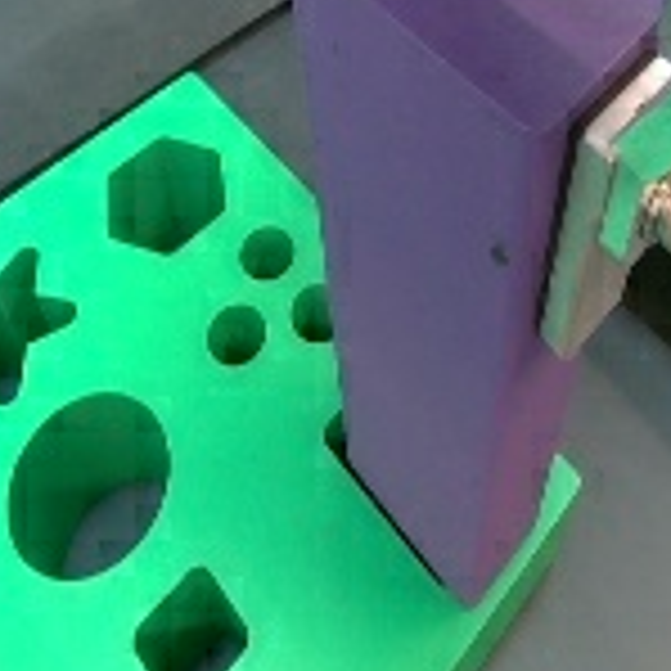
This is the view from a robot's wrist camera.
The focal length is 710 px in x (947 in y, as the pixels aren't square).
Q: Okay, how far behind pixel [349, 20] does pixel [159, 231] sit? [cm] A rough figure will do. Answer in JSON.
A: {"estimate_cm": 22}
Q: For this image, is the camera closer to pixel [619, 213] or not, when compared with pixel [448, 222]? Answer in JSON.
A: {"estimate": true}
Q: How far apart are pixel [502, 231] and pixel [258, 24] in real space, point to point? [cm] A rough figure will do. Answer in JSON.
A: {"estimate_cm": 35}
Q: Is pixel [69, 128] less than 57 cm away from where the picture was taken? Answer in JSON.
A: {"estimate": true}
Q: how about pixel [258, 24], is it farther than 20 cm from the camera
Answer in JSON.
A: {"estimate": true}
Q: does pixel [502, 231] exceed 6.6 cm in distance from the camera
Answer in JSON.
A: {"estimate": true}
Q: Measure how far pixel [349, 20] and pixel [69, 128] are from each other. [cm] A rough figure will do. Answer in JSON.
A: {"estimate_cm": 30}
